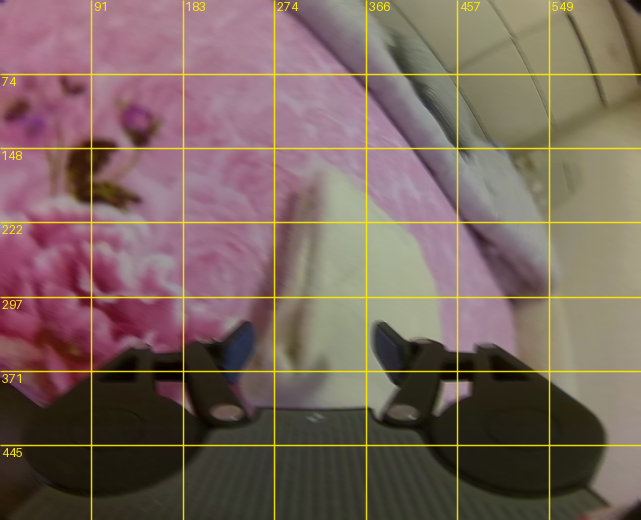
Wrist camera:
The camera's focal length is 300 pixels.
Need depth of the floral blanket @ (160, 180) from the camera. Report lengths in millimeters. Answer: 197
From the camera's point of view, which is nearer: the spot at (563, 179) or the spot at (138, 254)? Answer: spot at (138, 254)
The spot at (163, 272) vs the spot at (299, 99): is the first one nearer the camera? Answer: Yes.
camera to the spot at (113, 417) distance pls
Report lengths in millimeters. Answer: 51
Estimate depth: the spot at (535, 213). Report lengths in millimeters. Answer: 1098
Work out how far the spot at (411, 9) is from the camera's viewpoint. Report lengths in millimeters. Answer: 1396
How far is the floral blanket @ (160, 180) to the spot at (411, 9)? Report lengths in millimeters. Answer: 2137
